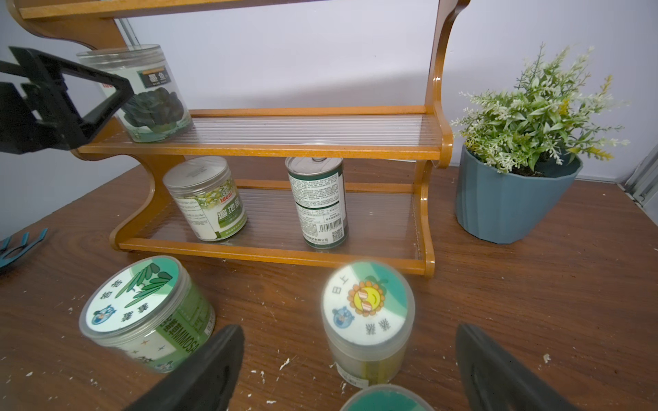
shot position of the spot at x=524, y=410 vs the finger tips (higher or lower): lower
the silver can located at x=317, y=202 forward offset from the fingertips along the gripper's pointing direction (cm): 20.6
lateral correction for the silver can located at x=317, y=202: left
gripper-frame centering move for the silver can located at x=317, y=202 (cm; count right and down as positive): (-3.1, 4.0)
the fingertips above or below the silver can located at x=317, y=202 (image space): below
